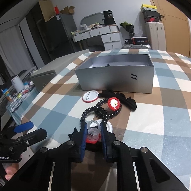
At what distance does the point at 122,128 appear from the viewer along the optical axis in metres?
0.132

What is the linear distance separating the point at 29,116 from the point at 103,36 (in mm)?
1678

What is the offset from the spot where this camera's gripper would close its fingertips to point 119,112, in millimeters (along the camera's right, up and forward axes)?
(45, 15, 33)

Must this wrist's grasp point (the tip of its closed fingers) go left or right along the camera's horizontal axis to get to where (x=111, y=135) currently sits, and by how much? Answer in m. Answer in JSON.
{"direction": "right", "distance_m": 0.018}

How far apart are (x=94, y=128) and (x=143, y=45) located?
141.6 cm

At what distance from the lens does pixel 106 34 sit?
4.477ft

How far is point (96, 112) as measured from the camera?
0.535 feet

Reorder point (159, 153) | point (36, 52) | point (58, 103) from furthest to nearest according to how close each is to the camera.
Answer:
point (36, 52) > point (58, 103) > point (159, 153)

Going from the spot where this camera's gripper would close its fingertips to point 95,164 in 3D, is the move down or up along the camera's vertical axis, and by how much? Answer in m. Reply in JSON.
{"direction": "down", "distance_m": 0.047}

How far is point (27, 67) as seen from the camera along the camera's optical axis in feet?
7.990

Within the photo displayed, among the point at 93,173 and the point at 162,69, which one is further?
the point at 162,69

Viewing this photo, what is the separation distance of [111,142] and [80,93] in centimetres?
18.4

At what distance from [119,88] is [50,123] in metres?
0.177

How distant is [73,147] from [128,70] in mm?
157

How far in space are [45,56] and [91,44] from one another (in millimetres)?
1408

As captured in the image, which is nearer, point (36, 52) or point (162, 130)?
point (162, 130)

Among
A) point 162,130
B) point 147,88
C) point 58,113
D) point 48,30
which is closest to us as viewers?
point 162,130

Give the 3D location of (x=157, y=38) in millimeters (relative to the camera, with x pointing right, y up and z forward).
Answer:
(1004, 957, 994)

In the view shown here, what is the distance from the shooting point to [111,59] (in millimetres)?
256

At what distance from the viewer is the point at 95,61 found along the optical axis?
11.00 inches

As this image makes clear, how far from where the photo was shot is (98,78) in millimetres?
204

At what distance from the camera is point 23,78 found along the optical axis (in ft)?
3.941

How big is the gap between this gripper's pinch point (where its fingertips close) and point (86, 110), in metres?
0.045

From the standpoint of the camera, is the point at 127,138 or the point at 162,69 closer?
the point at 127,138

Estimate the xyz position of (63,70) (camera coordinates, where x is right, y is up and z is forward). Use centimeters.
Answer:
(-16.1, 13.2, 43.2)

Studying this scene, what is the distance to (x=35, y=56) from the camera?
229.7 centimetres

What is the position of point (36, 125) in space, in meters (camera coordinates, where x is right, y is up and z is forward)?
(-0.150, -0.075, 0.186)
